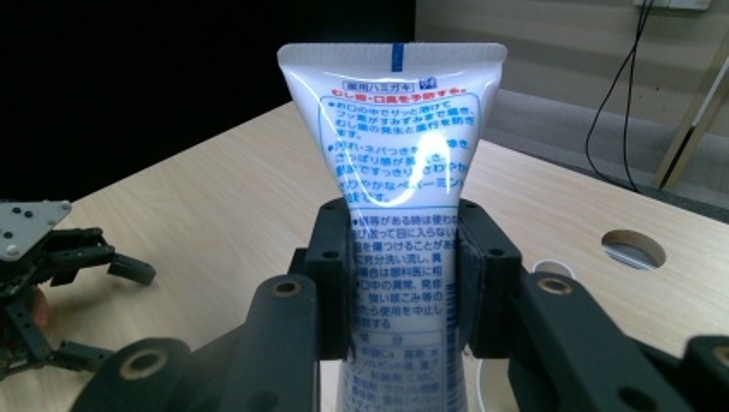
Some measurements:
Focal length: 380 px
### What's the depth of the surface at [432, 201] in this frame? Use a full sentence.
Measured from the camera, the surface at [432, 201] is 8.9 cm away.

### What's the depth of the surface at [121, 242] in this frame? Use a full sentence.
Measured from the camera, the surface at [121, 242] is 43.0 cm away.

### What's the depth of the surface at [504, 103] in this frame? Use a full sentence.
Measured from the camera, the surface at [504, 103] is 149.4 cm away.

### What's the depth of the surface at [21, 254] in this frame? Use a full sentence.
Measured from the camera, the surface at [21, 254] is 25.6 cm away.

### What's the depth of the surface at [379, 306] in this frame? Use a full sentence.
Measured from the camera, the surface at [379, 306] is 8.8 cm away.

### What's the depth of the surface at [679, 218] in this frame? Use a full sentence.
Measured from the camera, the surface at [679, 218] is 35.6 cm away.

